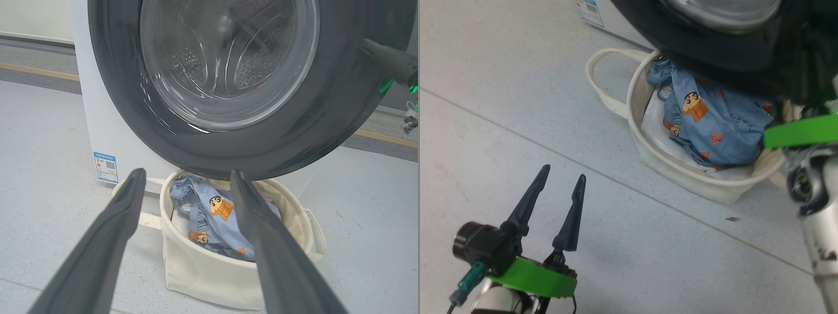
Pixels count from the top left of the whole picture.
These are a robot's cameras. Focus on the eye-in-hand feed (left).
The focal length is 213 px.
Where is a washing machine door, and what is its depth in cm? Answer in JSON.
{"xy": [113, 86], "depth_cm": 46.9}
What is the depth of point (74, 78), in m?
1.235
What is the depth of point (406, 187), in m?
1.024
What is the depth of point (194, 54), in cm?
46.7
